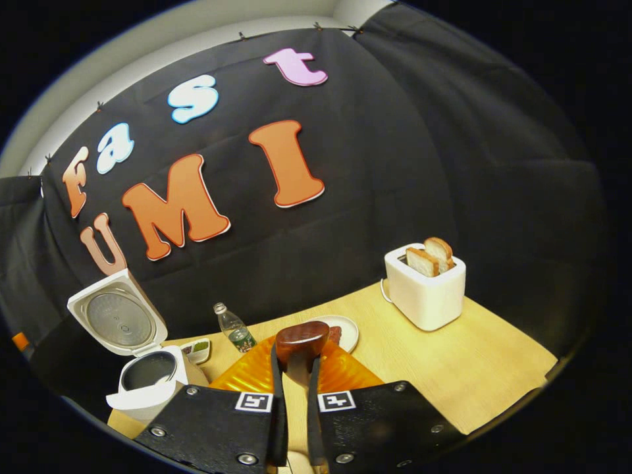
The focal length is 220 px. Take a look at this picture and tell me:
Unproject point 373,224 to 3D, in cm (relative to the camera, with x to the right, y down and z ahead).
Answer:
(19.2, -4.8, 68.4)

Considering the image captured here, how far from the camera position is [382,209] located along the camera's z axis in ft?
2.21

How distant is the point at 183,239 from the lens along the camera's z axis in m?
0.59

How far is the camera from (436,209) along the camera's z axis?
693 mm

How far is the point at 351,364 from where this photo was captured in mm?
95

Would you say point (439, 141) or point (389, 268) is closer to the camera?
point (389, 268)

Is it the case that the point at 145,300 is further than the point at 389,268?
No

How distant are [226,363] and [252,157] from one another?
70.6 cm

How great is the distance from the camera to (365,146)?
0.62 m

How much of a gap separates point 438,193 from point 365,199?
0.31m

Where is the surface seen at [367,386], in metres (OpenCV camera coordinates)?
(0.027, 0.079, 0.073)

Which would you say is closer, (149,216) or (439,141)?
(149,216)

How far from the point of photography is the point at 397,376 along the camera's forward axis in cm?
28.8

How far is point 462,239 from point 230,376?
0.85 m

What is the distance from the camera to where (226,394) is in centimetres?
5.7

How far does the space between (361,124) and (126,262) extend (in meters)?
1.04

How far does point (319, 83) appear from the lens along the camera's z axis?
55.7cm

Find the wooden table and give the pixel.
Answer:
(481, 368)
